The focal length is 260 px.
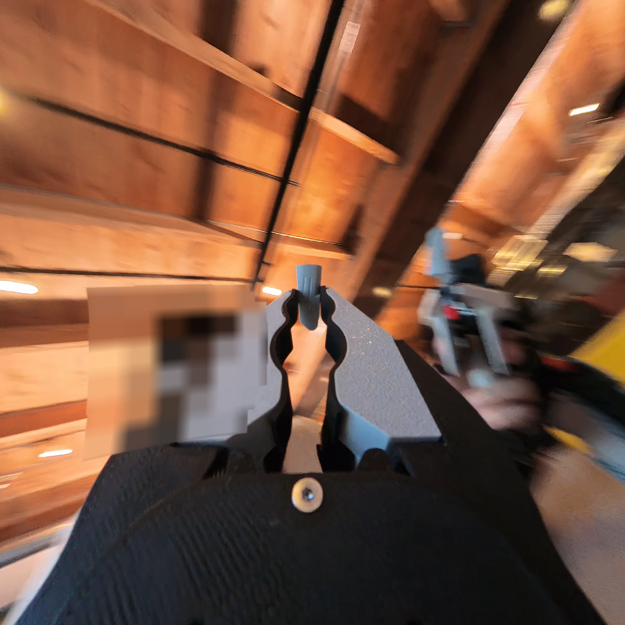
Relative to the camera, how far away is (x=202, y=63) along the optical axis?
1885 mm

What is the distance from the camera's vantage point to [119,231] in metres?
2.283

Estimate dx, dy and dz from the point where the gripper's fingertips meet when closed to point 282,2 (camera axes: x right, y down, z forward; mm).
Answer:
(-214, -2235, 1748)

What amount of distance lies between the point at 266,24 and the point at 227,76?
1.480 feet

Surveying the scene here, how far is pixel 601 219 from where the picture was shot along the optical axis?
15.566 feet

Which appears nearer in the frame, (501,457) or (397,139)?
(501,457)

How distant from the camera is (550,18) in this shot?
2.064 m

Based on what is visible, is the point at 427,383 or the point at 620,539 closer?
the point at 427,383

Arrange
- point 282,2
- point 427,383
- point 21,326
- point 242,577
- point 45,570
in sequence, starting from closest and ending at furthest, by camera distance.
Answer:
point 242,577
point 427,383
point 282,2
point 21,326
point 45,570

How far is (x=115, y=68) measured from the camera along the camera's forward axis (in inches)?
66.85

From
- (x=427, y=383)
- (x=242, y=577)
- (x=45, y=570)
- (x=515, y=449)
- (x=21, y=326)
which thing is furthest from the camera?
(x=45, y=570)

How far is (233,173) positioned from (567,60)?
5049mm

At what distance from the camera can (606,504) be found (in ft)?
0.894

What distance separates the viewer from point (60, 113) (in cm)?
169.8

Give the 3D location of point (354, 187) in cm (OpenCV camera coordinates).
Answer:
(52.9, -155.8, 326.5)

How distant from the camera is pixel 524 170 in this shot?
4.924 meters

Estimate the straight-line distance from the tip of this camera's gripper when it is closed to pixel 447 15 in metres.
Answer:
3.867

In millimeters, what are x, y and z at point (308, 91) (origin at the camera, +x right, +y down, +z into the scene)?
(-34, -1706, 2023)

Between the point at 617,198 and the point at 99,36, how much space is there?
731.2cm

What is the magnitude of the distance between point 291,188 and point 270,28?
3.555 feet

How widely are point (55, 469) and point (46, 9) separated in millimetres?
4782

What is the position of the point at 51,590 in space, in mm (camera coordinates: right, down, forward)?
(-42, 45, 42)

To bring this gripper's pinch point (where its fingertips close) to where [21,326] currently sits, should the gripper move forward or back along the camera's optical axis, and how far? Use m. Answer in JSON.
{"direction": "forward", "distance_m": 2.207}

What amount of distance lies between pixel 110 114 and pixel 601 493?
278.8 centimetres

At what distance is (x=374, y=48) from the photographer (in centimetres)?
239.4

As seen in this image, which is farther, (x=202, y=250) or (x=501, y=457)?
(x=202, y=250)

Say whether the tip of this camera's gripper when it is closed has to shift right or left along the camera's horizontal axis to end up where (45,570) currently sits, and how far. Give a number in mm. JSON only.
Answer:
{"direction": "left", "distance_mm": 2673}
